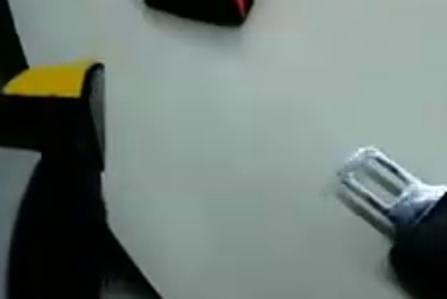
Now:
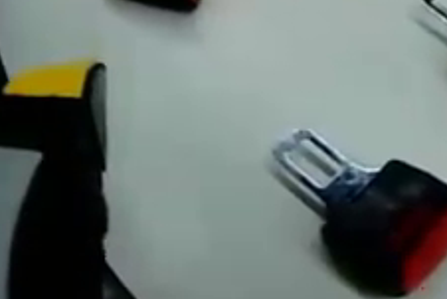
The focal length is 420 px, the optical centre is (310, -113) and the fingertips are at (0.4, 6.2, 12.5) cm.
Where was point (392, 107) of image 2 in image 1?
out of view
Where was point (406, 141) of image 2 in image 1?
out of view
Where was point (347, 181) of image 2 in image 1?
[414, 200]
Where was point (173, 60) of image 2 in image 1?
[222, 77]
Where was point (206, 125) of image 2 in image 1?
[262, 145]
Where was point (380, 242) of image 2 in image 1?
out of view
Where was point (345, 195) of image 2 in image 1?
[413, 214]
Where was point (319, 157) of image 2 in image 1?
[385, 176]
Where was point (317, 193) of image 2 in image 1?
[384, 213]
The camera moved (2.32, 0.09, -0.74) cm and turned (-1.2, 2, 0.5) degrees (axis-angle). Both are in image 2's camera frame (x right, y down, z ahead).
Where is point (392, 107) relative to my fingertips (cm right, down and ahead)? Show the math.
Same point in image 1: out of view, so can't triangulate
Depth ≈ 18.9 cm
Right of the camera ≈ 4.2 cm
Down from the camera ≈ 11.2 cm
Offset = (right, down, depth) - fingertips = (4.2, 11.2, 18.9) - (0.4, 6.2, 12.5) = (3.8, 5.0, 6.4) cm
Would the fingertips close on that exact spot? no
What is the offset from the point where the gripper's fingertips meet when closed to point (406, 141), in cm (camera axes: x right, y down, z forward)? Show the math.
Same point in image 1: out of view, so can't triangulate
Depth ≈ 17.1 cm
Right of the camera ≈ 4.6 cm
Down from the camera ≈ 12.2 cm
Offset = (right, down, depth) - fingertips = (4.6, 12.2, 17.1) - (0.4, 6.2, 12.5) = (4.2, 6.0, 4.6) cm
Would the fingertips close on that exact spot? no
